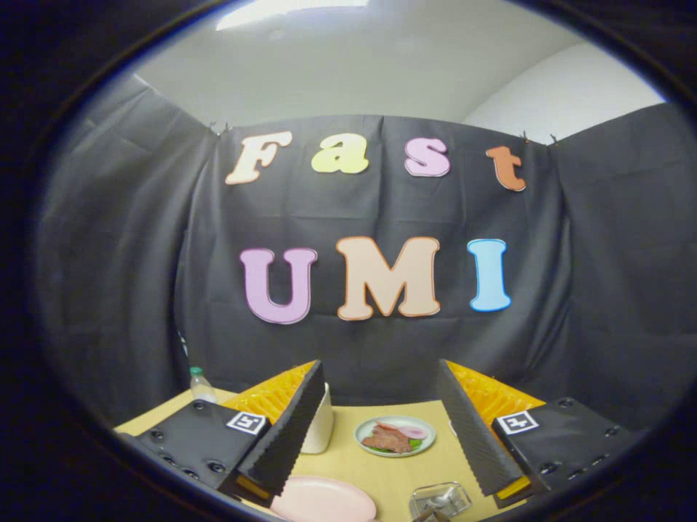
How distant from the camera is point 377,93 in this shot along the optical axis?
1.31 meters

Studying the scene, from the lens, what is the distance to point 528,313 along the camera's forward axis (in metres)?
0.66

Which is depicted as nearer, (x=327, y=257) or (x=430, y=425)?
(x=430, y=425)

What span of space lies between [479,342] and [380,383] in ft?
1.27

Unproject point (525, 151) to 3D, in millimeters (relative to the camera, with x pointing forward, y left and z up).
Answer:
(809, -833, 653)

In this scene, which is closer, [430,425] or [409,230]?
[430,425]

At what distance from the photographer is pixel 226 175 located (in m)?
0.89

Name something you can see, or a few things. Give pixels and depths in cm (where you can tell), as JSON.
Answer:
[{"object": "pink plate", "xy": [323, 500]}, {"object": "tan table", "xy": [384, 471]}, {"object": "white cup", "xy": [320, 428], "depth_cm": 37.8}, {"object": "small bottle", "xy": [201, 386]}, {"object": "small white plate", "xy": [395, 435], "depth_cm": 41.2}, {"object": "square wire cutlery holder", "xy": [440, 499]}]

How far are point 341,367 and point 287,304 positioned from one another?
306 mm

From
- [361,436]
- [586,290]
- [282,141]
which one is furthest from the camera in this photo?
[282,141]

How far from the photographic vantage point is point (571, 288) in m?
0.64

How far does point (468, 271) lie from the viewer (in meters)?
0.75

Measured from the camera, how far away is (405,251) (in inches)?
30.66

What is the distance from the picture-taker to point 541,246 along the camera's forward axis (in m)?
0.69

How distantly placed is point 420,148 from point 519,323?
0.89 m

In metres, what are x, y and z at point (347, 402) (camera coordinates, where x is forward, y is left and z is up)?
(0.695, 0.027, -0.566)

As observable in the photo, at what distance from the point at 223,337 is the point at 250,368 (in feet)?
0.53

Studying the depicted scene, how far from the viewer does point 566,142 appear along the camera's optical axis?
0.59 m
